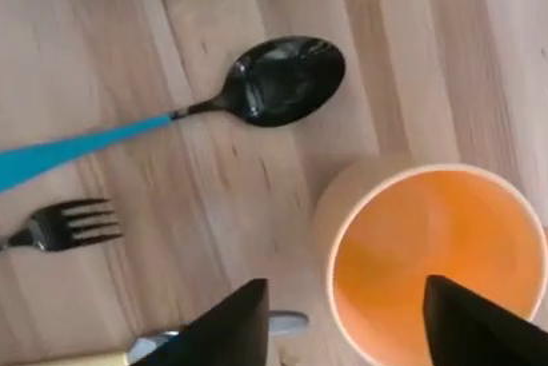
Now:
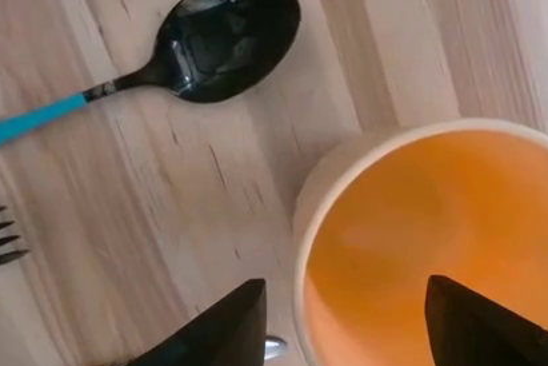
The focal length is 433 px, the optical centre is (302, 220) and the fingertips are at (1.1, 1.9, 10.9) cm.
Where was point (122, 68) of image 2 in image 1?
[197, 95]
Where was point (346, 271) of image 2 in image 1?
[360, 262]
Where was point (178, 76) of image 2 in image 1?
[246, 106]
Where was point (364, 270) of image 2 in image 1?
[374, 262]
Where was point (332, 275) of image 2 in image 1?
[349, 267]
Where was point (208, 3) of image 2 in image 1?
[281, 55]
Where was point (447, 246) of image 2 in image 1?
[433, 250]
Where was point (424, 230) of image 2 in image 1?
[417, 238]
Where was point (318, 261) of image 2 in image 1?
[341, 256]
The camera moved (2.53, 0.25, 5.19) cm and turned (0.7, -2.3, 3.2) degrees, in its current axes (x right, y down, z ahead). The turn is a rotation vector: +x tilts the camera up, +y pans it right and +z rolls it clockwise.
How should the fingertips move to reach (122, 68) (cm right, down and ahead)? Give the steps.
In image 1: (197, 95)
Lens distortion: small
With the camera's turn undone = (197, 95) rotated by (-0.7, 2.3, -3.2) degrees = (209, 107)
Disparity in x = 209 - 122 = 87 px
Pixels from centre = 209 - 302 = -93 px
Depth = (focal length * move right - pixels from centre * move ahead) / disparity = (433 * 2.53 - (-93) * 5.19) / 87 = (1095.49 - (-482.67)) / 87 = 1578.16 / 87 = 18.1 cm
Right of the camera = (x - centre x) * depth / focal length = (122 - 302) * 18.1 / 433 = -7.5 cm
Down from the camera = (y - centre y) * depth / focal length = (68 - 220) * 18.1 / 433 = -6.4 cm
Offset = (right, down, depth) - fingertips = (-7.5, -6.4, 18.1) - (1.1, 1.9, 10.9) = (-8.6, -8.3, 7.2) cm
Would the fingertips close on that exact spot? no
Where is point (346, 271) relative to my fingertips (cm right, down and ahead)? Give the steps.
In image 1: (360, 262)
Lens distortion: small
With the camera's turn undone = (360, 262) rotated by (-0.7, 2.3, -3.2) degrees = (380, 264)
Disparity in x = 380 - 346 = 34 px
Pixels from centre = 380 - 302 = 78 px
Depth = (focal length * move right - pixels from centre * move ahead) / disparity = (433 * 2.53 - 78 * 5.19) / 34 = (1095.49 - 404.82) / 34 = 690.67 / 34 = 20.3 cm
Right of the camera = (x - centre x) * depth / focal length = (346 - 302) * 20.3 / 433 = 2.1 cm
Down from the camera = (y - centre y) * depth / focal length = (271 - 220) * 20.3 / 433 = 2.4 cm
Offset = (right, down, depth) - fingertips = (2.1, 2.4, 20.3) - (1.1, 1.9, 10.9) = (1.0, 0.5, 9.4) cm
Would the fingertips close on that exact spot? no
